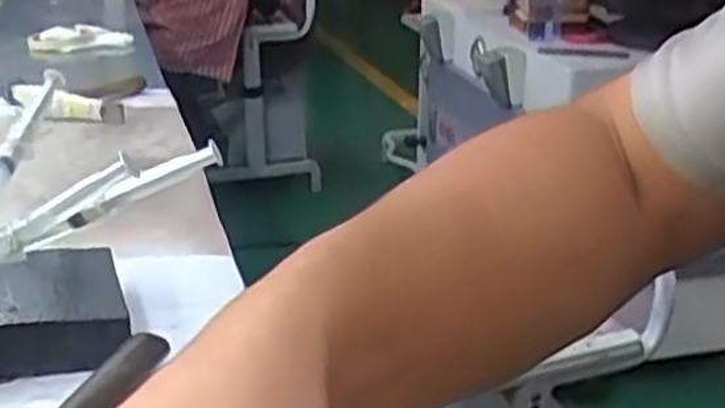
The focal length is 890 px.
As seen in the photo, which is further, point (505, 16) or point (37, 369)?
point (505, 16)

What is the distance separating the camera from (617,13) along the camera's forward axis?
1.61 meters

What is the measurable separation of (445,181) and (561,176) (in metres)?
0.06

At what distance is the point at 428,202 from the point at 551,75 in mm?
1380

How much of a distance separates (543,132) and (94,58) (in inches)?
42.59

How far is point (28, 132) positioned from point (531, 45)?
1.21 metres

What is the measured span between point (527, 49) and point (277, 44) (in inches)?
44.91

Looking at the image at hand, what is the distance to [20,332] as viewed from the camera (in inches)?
17.99

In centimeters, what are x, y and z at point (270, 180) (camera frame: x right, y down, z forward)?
(-27.8, -7.1, 266.4)

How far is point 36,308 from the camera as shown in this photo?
468mm

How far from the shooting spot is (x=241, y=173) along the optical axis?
8.581 ft

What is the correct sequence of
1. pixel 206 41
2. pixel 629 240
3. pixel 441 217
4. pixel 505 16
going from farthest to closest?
pixel 206 41 → pixel 505 16 → pixel 629 240 → pixel 441 217

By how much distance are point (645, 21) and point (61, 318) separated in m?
1.35

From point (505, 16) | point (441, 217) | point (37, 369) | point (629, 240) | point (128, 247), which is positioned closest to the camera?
point (441, 217)

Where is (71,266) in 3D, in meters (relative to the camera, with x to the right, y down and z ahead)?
(-0.172, 0.037, 0.520)

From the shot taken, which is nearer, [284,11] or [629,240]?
[629,240]

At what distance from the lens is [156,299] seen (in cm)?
54.9

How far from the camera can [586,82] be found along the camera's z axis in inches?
58.58

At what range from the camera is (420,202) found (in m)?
0.33

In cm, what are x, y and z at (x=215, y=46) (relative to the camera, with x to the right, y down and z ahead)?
(-40.5, -43.4, 244.5)

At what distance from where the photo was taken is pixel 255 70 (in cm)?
257.2

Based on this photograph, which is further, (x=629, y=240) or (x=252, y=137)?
(x=252, y=137)

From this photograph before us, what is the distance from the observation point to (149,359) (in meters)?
0.45
